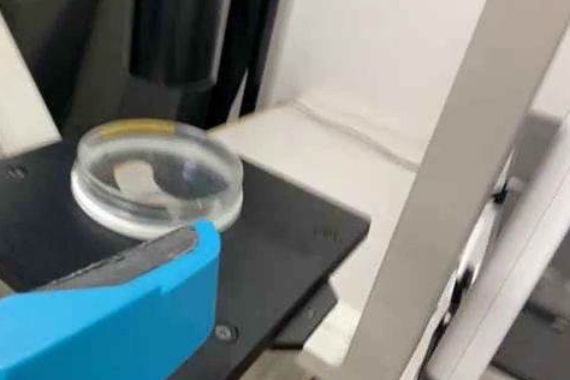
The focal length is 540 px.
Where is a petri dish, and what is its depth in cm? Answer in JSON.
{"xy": [159, 176], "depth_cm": 32.0}
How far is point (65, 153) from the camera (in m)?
0.325
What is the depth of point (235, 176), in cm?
30.6
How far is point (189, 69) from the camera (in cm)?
24.1
